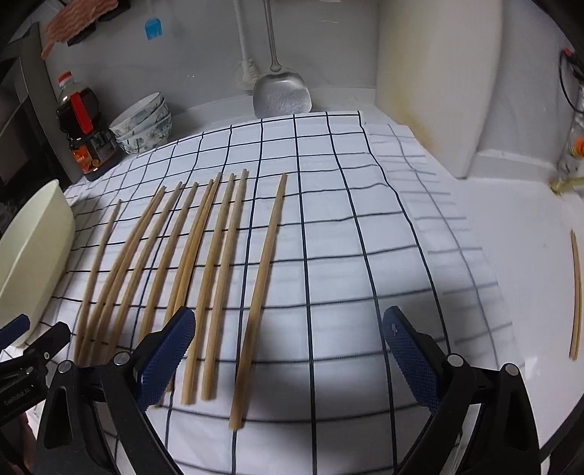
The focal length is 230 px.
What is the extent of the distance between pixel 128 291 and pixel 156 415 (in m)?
0.112

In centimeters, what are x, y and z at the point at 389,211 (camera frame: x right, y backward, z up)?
(8.8, -19.9, 2.4)

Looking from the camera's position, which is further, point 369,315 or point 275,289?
point 275,289

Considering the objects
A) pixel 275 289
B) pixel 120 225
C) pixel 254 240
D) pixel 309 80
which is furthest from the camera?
pixel 309 80

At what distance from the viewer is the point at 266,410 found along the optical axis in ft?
0.358

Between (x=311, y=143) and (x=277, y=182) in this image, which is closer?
(x=277, y=182)

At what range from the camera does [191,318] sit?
10.3 cm

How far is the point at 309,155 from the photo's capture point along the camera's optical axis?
0.279 meters

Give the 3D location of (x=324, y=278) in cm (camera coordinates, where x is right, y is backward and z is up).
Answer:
(2.4, -16.7, -2.9)

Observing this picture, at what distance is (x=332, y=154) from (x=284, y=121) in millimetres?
94

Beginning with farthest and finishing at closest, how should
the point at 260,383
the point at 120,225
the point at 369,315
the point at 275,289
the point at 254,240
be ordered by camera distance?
1. the point at 120,225
2. the point at 254,240
3. the point at 275,289
4. the point at 369,315
5. the point at 260,383

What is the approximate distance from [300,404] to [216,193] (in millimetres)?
219

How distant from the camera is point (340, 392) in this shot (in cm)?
11.2

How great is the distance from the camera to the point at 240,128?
1.030 ft

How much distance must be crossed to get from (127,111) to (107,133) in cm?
6.5

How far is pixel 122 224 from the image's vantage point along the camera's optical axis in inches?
9.38

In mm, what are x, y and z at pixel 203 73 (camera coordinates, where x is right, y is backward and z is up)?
(-168, -344, 318)

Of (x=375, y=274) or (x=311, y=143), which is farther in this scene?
(x=311, y=143)

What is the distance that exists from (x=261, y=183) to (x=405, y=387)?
22.9 cm

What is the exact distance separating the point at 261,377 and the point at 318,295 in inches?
2.68

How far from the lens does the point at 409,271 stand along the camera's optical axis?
0.523 feet

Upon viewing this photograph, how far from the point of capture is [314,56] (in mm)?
343

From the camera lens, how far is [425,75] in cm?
22.4
